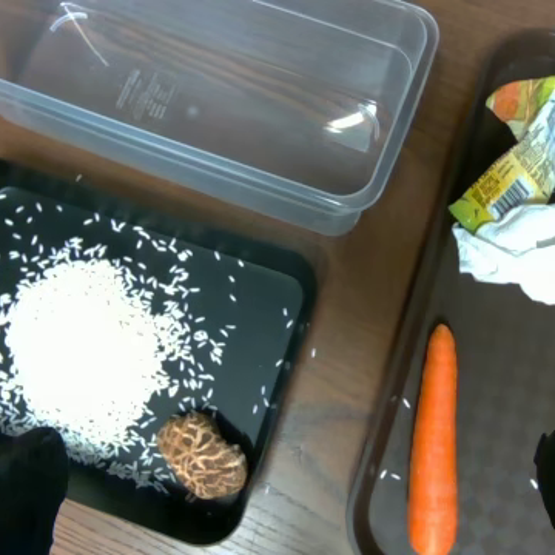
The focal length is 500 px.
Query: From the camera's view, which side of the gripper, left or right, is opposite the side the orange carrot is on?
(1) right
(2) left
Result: (2) left
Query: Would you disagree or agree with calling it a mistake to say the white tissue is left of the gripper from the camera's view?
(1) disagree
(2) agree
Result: (2) agree
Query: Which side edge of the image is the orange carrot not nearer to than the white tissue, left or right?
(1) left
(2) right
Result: (2) right
